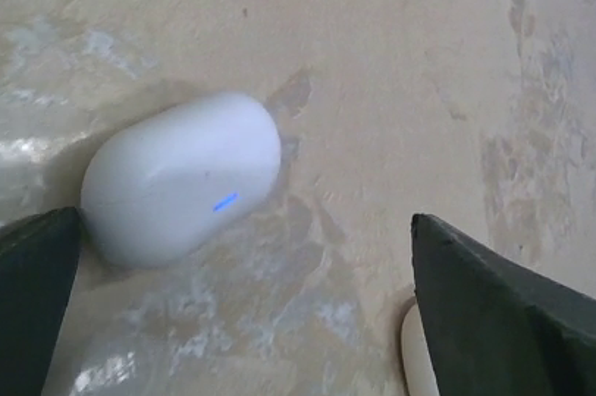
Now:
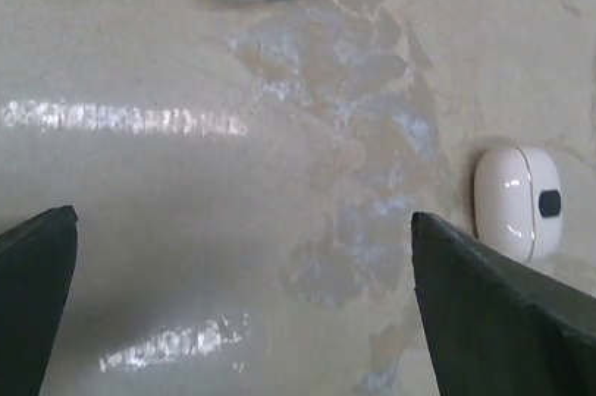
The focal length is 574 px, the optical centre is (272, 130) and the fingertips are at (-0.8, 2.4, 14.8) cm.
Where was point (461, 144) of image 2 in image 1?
[383, 308]
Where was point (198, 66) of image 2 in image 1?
[98, 364]
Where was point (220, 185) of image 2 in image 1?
out of view
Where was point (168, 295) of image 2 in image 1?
out of view
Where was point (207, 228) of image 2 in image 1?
out of view
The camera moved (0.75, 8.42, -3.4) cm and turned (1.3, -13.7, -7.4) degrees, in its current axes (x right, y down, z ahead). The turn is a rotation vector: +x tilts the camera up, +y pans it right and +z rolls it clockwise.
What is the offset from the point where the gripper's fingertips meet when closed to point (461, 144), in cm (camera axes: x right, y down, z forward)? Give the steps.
Same point in image 1: (383, 308)
Lens distortion: small
Corrected for the turn = (383, 308) rotated by (-1.3, 13.7, 7.4) degrees = (509, 360)
Disparity in y = 360 − 144 = 216 px
Pixels from centre = 360 − 130 = 230 px
Depth = (focal length × move down − pixels from centre × move ahead) / disparity = (574 × 8.42 − 230 × (-3.4)) / 216 = (4833.08 − (-782)) / 216 = 5615.08 / 216 = 26.0 cm
Right of the camera = (x − centre x) × depth / focal length = (461 − 272) × 26.0 / 574 = 8.6 cm
Down from the camera = (y − centre y) × depth / focal length = (144 − 130) × 26.0 / 574 = 0.6 cm
From the fingertips = (right, down, depth) − fingertips = (8.6, 0.6, 26.0) − (-0.8, 2.4, 14.8) = (9.4, -1.8, 11.2) cm
Between the fingers? no
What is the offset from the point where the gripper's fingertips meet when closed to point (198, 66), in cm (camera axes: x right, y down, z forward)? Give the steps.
Same point in image 1: (98, 364)
Lens distortion: small
Corrected for the turn = (98, 364) rotated by (-1.3, 13.7, 7.4) degrees = (211, 353)
Disparity in y = 353 − 66 = 287 px
Pixels from centre = 353 − 130 = 223 px
Depth = (focal length × move down − pixels from centre × move ahead) / disparity = (574 × 8.42 − 223 × (-3.4)) / 287 = (4833.08 − (-758.2)) / 287 = 5591.28 / 287 = 19.5 cm
Right of the camera = (x − centre x) × depth / focal length = (198 − 272) × 19.5 / 574 = -2.5 cm
Down from the camera = (y − centre y) × depth / focal length = (66 − 130) × 19.5 / 574 = -2.2 cm
From the fingertips = (right, down, depth) − fingertips = (-2.5, -2.2, 19.5) − (-0.8, 2.4, 14.8) = (-1.7, -4.6, 4.7) cm
Between the fingers? no
